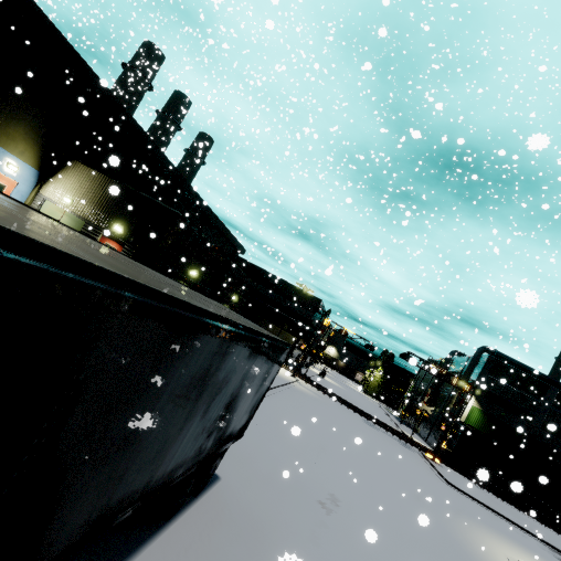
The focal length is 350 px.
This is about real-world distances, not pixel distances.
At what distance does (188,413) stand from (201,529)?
12.7 feet

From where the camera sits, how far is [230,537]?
23.0 feet

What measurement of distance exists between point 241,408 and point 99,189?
15.7 metres

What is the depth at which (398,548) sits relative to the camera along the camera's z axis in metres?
10.9

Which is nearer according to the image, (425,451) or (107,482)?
(107,482)

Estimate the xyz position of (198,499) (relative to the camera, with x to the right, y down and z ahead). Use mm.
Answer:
(-1862, 4979, 7687)

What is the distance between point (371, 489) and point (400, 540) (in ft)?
12.7

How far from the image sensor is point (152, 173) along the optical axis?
1020 inches

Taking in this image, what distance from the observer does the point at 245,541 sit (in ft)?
23.4

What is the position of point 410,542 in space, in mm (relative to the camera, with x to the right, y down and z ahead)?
(4573, 9279, 11914)

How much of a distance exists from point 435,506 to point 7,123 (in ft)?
95.4

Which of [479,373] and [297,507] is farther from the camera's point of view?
[479,373]

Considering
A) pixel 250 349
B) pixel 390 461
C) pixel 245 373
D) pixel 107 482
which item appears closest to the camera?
pixel 107 482

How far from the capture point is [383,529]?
38.7 ft

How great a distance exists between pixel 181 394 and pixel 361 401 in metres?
68.3

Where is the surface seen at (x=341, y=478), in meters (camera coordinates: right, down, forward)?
(2.63, 8.57, 14.70)

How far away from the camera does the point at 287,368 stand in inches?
1765

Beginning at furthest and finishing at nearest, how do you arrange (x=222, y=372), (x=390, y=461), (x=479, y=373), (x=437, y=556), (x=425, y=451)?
(x=479, y=373) → (x=425, y=451) → (x=390, y=461) → (x=437, y=556) → (x=222, y=372)

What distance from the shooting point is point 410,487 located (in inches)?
786

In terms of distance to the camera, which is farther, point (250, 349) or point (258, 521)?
point (258, 521)

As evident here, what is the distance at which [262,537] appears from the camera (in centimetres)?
760

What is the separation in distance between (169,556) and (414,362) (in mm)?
5371

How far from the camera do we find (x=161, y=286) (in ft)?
12.4
